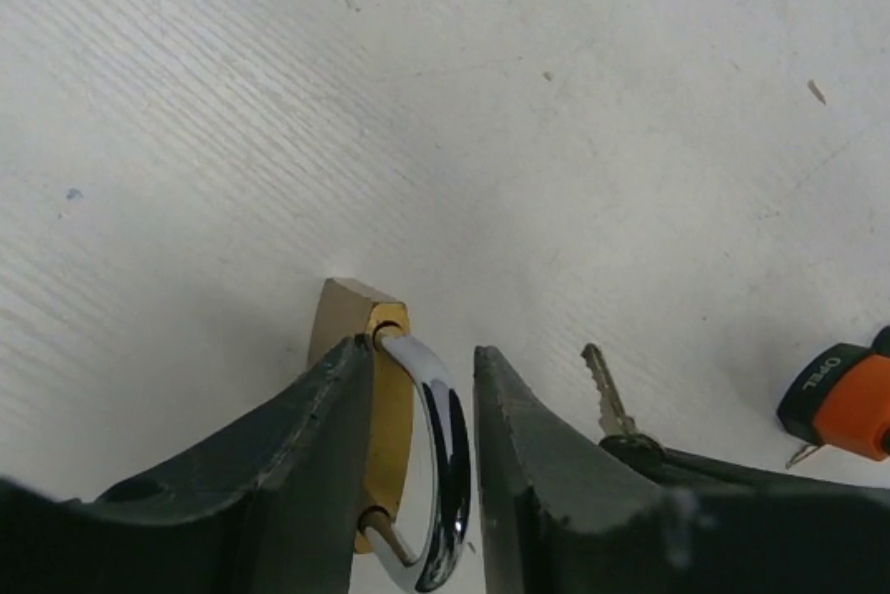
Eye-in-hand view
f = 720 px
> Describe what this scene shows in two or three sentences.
A brass padlock with a shiny metal shackle sits between the two dark jaws of a gripper, over a pale, scuffed surface. To the right are a metal key, partly hidden by the gripper, and an orange and black object marked OPEL at the edge of the view.
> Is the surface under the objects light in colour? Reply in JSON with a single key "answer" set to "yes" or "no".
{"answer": "yes"}
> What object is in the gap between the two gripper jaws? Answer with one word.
Padlock
> Left or right of the claw is the point at (880,399)?
right
